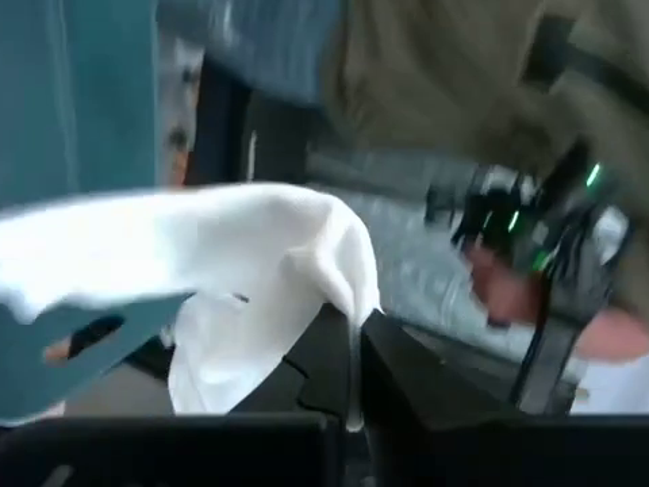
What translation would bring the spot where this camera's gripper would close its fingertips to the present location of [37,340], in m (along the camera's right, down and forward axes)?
(-0.186, 0.040, 0.155)

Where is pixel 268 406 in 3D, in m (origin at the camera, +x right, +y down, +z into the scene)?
(-0.008, 0.022, 0.060)

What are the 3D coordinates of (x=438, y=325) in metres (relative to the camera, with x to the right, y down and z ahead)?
(0.495, 0.357, 1.923)

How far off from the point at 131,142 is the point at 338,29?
416mm

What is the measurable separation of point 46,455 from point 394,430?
0.052 metres

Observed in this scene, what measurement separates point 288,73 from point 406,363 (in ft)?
2.192

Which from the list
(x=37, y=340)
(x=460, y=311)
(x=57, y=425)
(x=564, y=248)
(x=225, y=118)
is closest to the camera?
(x=57, y=425)

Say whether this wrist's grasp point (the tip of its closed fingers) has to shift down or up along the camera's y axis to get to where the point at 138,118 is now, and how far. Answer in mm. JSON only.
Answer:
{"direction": "up", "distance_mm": 109}

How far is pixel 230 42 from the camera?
2.160 feet

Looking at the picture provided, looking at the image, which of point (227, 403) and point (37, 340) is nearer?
point (227, 403)

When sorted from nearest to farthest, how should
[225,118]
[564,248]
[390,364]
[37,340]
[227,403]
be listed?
[390,364], [227,403], [37,340], [564,248], [225,118]

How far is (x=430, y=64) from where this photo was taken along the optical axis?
566mm

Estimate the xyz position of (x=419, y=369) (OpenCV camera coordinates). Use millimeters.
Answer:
(16, 21, 72)

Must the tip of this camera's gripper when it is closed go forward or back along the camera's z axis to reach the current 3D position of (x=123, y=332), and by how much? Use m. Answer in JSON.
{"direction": "forward", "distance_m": 0.196}

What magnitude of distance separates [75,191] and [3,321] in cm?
12.7

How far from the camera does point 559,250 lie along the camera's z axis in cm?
40.5

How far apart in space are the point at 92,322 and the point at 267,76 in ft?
1.654

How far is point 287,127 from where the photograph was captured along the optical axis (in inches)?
45.98

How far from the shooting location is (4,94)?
0.281 m

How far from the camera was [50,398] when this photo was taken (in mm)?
241

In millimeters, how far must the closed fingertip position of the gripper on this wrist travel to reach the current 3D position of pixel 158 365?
267

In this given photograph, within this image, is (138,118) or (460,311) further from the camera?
(460,311)

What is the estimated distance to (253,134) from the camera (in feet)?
3.423

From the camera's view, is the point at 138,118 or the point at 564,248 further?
the point at 564,248

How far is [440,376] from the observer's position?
2.74 inches

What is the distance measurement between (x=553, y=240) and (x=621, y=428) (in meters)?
0.412

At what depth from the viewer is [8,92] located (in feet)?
0.932
